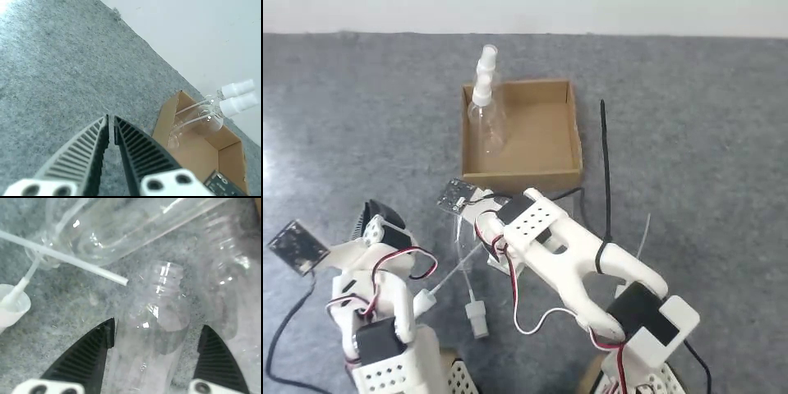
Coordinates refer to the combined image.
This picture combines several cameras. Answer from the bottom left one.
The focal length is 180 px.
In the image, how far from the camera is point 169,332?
14.3 cm

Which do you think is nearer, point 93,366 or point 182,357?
point 93,366

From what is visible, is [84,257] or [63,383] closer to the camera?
[63,383]

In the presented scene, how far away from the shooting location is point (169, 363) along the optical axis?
0.154 metres

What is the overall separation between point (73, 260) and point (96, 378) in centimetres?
7.1

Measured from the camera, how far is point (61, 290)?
0.409ft

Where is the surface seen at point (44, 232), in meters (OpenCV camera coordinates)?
(-0.054, -0.039, 0.112)

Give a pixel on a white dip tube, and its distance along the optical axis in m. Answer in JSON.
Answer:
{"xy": [70, 261], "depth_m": 0.116}

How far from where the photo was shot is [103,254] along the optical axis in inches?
4.70

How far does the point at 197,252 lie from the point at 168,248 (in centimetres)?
2.1

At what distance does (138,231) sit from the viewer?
0.118 meters

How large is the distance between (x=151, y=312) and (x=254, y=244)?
0.277 feet

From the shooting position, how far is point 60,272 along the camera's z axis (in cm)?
12.1

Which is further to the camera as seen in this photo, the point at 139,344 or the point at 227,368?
the point at 139,344

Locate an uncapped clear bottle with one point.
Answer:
(163, 304)

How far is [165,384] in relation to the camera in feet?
0.529

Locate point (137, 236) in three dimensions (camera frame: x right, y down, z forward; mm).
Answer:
(2, -39, 119)

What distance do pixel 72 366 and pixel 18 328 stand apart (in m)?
0.071

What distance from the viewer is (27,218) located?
0.109 meters
